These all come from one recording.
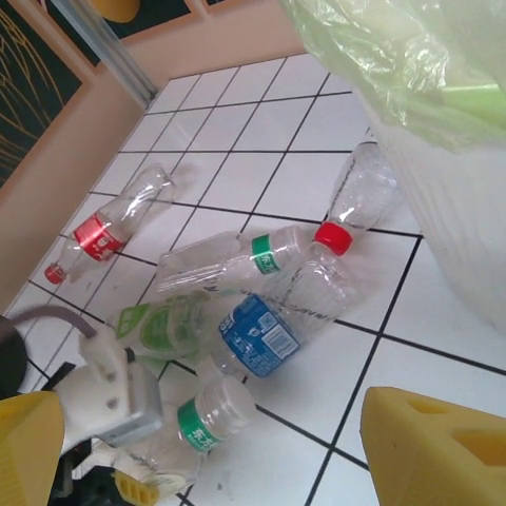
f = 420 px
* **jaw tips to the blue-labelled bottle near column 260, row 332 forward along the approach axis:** 213 mm
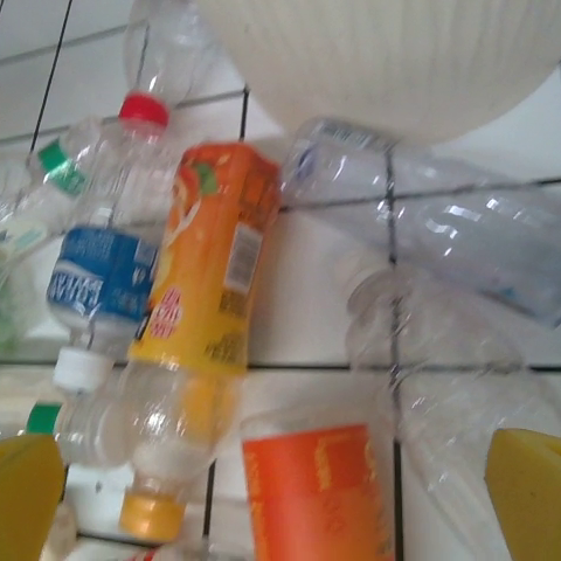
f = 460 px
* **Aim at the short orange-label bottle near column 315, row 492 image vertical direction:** down
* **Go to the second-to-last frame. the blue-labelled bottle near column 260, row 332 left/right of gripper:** right
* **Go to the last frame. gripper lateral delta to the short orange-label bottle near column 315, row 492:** right: 19 mm
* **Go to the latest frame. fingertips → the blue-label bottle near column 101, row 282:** 185 mm
